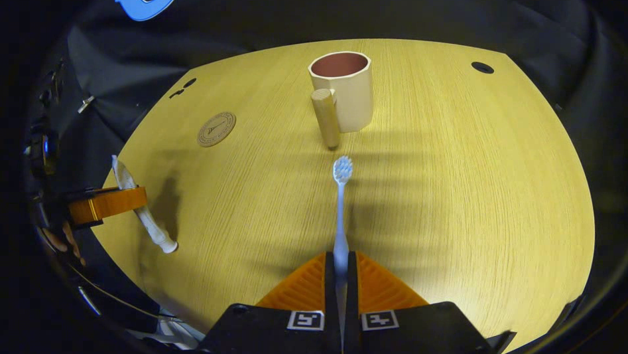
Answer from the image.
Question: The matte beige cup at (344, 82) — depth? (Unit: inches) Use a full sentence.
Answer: The matte beige cup at (344, 82) has a depth from the camera of 8.4in.

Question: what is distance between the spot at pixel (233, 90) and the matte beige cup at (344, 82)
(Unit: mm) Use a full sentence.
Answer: The real-world distance between the spot at pixel (233, 90) and the matte beige cup at (344, 82) is approximately 346mm.

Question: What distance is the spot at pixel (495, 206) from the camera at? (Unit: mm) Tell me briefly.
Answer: The spot at pixel (495, 206) sits 174mm from the camera.

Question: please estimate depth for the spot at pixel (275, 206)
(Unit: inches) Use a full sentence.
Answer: The distance between the lens and the spot at pixel (275, 206) is 10.0in.

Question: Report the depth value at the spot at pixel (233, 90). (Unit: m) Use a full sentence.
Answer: The z-distance from the camera to the spot at pixel (233, 90) is 0.447m.

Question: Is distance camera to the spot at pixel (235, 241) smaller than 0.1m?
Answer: no

